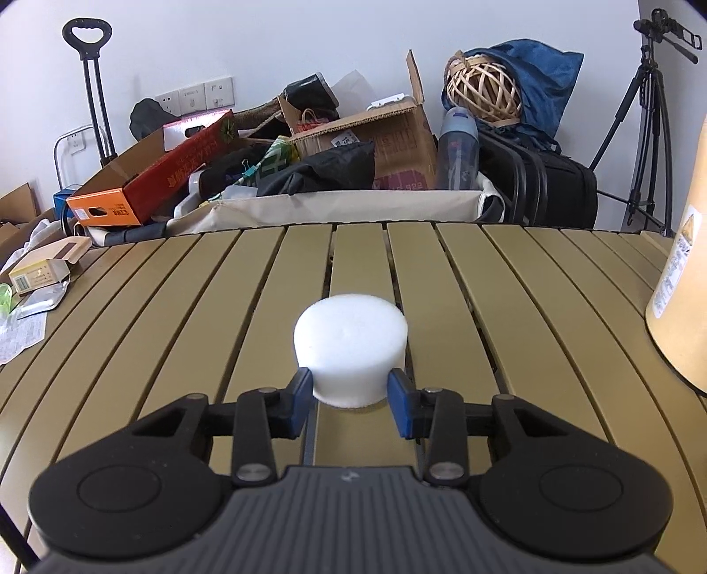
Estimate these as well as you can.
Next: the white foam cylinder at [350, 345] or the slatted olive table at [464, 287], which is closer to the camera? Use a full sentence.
Of the white foam cylinder at [350, 345] and the slatted olive table at [464, 287], the shallower in depth is the white foam cylinder.
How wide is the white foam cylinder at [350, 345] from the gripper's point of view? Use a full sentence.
The span of the white foam cylinder at [350, 345] from edge to edge is 5.3 centimeters.
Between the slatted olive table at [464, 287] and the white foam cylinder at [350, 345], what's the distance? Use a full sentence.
The real-world distance between the slatted olive table at [464, 287] and the white foam cylinder at [350, 345] is approximately 16.3 centimeters.
